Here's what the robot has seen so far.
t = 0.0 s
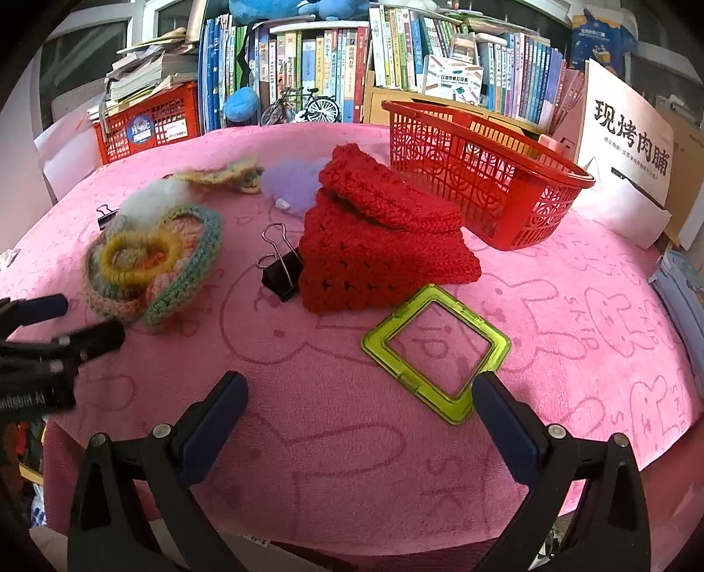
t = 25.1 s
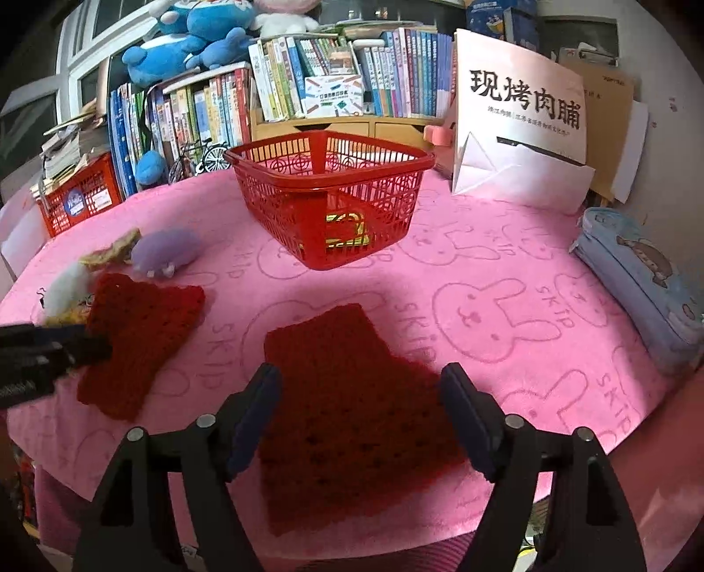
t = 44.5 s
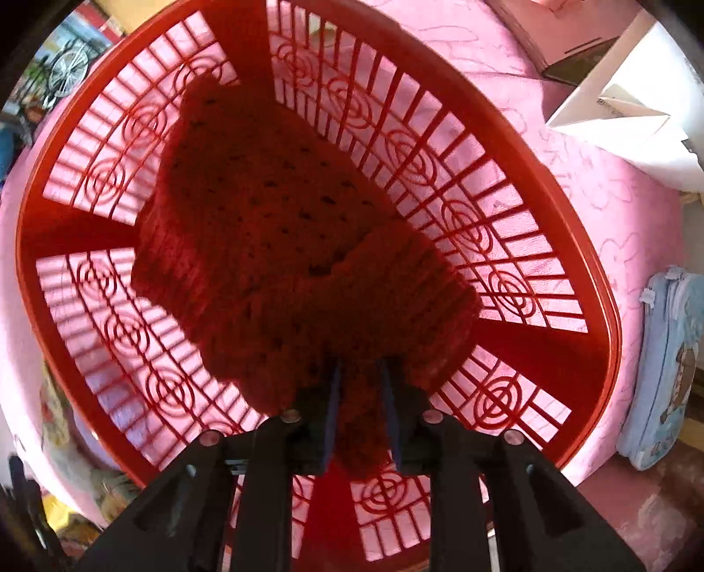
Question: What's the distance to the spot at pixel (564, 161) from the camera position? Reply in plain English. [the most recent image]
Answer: Maybe 0.201 m.

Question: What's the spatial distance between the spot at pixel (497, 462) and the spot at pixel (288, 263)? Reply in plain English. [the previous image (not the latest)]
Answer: My estimate is 0.208 m.

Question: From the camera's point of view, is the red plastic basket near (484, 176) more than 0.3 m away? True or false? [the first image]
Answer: False

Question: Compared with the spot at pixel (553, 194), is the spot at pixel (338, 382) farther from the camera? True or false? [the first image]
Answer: False

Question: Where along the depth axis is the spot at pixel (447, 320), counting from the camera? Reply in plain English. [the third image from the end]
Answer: Around 0.146 m.

